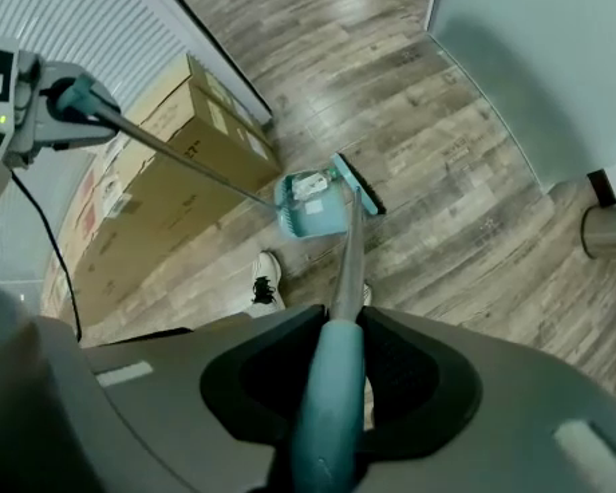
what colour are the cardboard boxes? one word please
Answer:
brown
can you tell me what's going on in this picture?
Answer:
a gripper is holding a long-handled tool over a wood-look floor, with someone's shoe and some cardboard boxes nearby.
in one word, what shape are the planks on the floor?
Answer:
rectangular
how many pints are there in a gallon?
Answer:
there are 8 pints in a gallon.
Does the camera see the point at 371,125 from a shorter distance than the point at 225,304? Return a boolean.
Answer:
true
